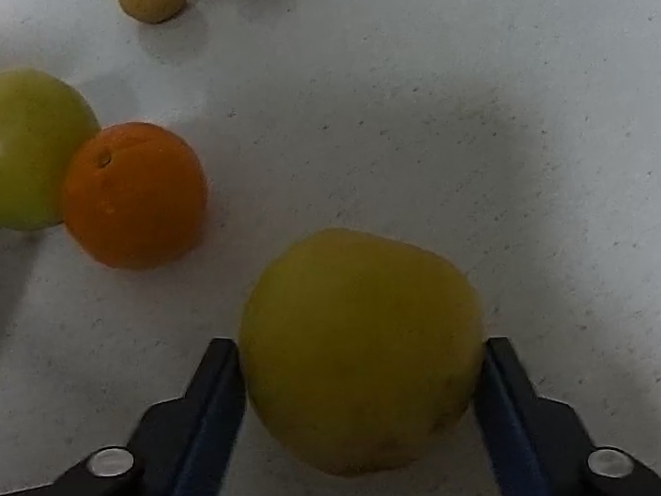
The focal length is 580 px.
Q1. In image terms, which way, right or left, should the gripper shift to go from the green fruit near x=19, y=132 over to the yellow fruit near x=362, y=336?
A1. Right

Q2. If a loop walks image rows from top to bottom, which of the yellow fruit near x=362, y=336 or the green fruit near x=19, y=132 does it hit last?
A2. The yellow fruit

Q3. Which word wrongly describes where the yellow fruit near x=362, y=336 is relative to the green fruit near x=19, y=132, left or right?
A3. Left

